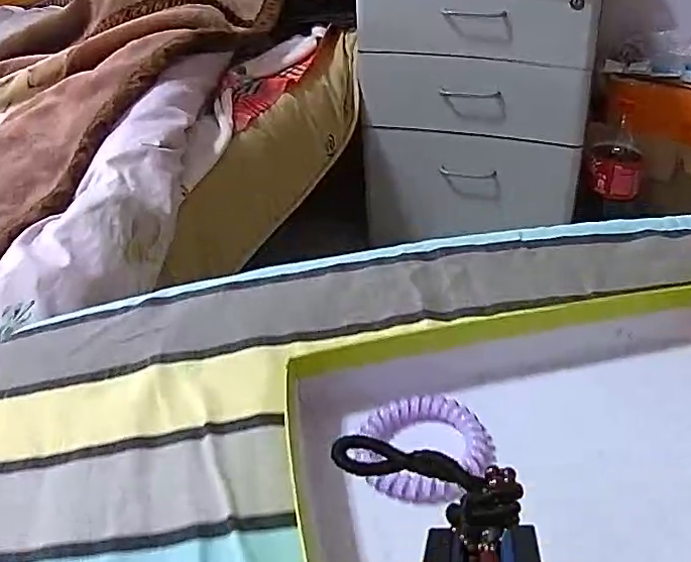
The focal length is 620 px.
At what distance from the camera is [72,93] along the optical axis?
2.644ft

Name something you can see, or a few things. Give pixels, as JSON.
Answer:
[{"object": "purple coil hair tie", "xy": [425, 411]}]

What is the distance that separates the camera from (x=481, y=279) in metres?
0.333

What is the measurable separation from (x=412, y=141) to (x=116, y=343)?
2.716 ft

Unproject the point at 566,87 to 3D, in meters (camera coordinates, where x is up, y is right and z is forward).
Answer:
(0.319, 0.334, 0.912)

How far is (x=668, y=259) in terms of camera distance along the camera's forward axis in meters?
0.336

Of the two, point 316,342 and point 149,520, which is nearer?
point 149,520

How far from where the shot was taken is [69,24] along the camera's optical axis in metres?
1.065

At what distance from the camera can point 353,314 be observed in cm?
32.0

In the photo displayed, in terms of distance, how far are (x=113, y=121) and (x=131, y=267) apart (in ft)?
0.738

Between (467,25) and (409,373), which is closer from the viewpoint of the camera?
(409,373)

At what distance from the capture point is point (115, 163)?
61.6cm

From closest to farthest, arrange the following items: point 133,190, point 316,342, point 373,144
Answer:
point 316,342 → point 133,190 → point 373,144

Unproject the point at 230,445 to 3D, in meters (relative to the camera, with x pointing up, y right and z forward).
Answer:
(-0.069, -0.051, 0.259)

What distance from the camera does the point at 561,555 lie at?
19.8cm

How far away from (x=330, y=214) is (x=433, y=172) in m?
0.273

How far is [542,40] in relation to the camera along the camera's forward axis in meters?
0.882

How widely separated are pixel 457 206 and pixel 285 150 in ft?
1.187
